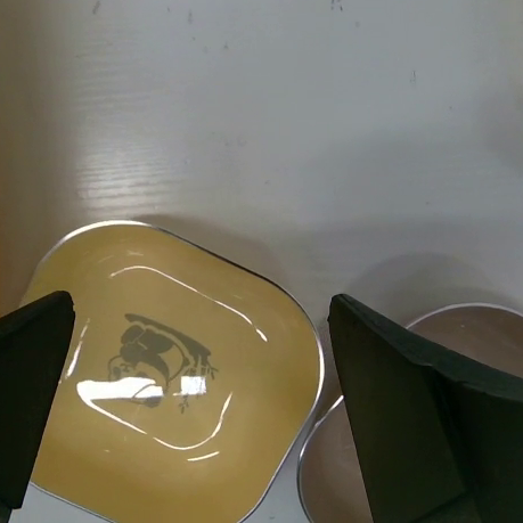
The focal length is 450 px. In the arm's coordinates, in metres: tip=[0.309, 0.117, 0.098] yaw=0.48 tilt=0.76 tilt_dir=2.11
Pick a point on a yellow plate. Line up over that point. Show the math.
Yellow plate: at (173, 409)
Spot straight below the gripper: (213, 272)
Error right in the picture ≈ -0.023 m
Error up in the picture ≈ -0.079 m
Picture right, in the arm's axes = (cos(yaw), sin(yaw)) = (cos(0.48), sin(0.48)) = (0.887, 0.462)
Picture up, in the arm's axes = (-sin(yaw), cos(yaw)) = (-0.462, 0.887)
Move = error right × picture right + error up × picture up = -0.023 × (0.887, 0.462) + (-0.079) × (-0.462, 0.887) = (0.016, -0.081) m
Goal = tip + move = (0.309, 0.117) + (0.016, -0.081) = (0.325, 0.036) m
Distance to move = √(0.016² + (-0.081)²) = 0.083 m
Lined up before the move (within 0.02 m)? 0.083 ≥ 0.02, so no
